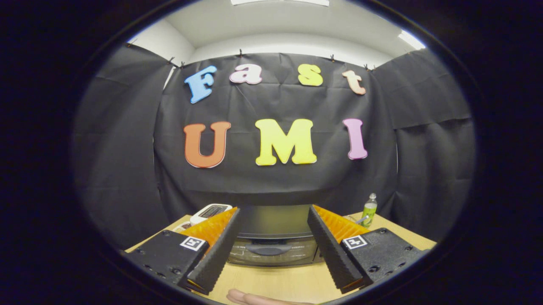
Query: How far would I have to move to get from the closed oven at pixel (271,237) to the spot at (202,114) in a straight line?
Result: 897mm
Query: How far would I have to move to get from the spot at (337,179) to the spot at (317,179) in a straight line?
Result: 126mm
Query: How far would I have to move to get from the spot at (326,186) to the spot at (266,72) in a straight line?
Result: 1027mm
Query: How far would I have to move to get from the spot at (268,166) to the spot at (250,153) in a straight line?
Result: 128mm
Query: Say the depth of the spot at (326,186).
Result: 742mm
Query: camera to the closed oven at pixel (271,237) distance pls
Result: 280mm
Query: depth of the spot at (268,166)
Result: 752mm
